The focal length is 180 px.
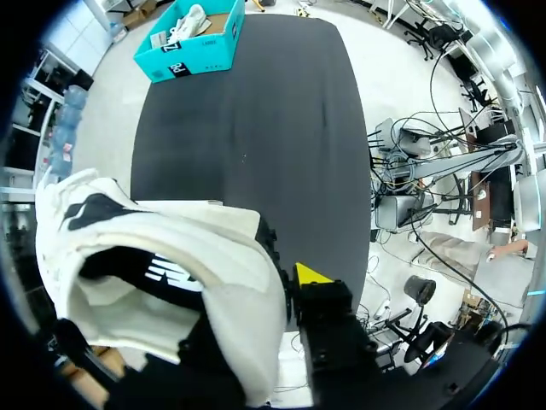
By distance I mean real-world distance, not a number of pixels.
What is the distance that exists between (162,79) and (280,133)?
0.45 metres

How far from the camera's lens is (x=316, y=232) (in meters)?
0.45

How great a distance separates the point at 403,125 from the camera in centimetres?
91.3

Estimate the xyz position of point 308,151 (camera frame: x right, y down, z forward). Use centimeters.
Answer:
(8.2, -12.8, 45.0)

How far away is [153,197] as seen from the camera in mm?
410

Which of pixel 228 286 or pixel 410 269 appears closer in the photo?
pixel 228 286

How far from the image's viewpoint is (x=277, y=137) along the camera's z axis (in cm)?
44.3

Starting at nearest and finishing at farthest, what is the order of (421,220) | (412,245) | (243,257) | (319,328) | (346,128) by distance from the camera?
(319,328), (243,257), (346,128), (421,220), (412,245)

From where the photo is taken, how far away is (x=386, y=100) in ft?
4.31

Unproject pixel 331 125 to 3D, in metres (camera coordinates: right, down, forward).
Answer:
(0.153, -0.210, 0.457)

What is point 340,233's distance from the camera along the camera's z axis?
459mm

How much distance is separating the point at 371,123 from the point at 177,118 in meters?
1.45

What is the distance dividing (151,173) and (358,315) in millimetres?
1785

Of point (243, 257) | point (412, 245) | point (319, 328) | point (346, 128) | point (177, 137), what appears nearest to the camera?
point (319, 328)

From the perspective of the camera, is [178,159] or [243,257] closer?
[243,257]

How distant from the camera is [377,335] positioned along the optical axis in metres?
1.18

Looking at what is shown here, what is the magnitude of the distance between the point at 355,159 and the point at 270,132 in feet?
0.81

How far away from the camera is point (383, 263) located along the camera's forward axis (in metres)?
1.29

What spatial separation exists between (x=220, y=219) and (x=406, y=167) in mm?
1315

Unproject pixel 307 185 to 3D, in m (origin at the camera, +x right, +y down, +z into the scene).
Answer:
(0.078, -0.039, 0.450)

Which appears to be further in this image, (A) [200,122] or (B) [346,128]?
(B) [346,128]

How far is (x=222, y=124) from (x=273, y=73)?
0.732ft

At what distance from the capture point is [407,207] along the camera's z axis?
3.123 feet
